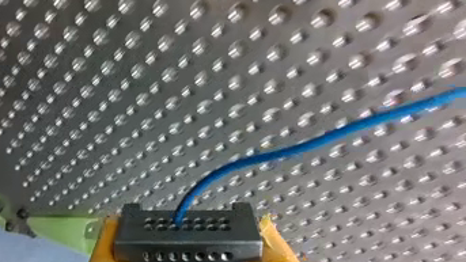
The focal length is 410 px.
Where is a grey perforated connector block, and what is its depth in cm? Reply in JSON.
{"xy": [207, 247], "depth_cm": 11.4}
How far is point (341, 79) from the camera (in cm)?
21.3
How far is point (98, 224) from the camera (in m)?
0.379
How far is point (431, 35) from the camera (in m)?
0.185
